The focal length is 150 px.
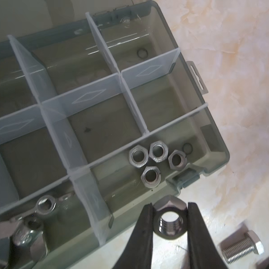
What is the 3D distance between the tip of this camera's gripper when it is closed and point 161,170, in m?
0.103

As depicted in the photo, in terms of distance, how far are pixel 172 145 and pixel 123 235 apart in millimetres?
117

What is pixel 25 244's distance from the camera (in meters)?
0.175

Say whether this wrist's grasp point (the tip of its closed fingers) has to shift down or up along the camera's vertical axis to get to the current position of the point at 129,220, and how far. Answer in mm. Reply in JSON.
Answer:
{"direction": "down", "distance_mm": 33}

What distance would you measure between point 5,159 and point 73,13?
18.5 cm

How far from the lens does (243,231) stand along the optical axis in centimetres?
19.0

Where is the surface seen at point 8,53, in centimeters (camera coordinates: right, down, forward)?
(-11.9, -7.5, 17.4)

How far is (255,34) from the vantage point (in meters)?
0.219

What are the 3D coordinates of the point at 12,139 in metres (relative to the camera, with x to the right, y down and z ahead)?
(-0.129, 0.004, 0.197)

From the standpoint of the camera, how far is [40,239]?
0.178 meters

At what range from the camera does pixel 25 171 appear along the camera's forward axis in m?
0.196

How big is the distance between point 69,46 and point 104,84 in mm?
73

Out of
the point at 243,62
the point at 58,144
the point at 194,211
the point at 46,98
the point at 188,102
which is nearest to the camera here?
the point at 194,211

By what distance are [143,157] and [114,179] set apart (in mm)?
42

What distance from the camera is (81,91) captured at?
6.01 inches

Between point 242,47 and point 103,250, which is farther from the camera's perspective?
point 242,47

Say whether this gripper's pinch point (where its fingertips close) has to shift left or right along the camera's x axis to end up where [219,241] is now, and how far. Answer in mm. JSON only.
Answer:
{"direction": "right", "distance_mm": 95}

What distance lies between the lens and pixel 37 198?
0.585ft

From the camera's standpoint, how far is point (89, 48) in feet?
0.656

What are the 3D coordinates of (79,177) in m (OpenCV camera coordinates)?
(-0.047, 0.036, 0.152)

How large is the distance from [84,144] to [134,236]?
0.145 m

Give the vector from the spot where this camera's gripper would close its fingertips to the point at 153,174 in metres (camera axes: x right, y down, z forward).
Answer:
(0.005, -0.001, 0.096)

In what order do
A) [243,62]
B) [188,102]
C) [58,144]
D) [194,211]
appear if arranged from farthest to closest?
[243,62] > [188,102] > [58,144] > [194,211]

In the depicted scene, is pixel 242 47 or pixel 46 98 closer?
pixel 46 98

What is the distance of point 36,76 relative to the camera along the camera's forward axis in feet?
0.540

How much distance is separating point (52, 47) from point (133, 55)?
91 mm

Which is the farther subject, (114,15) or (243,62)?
(243,62)
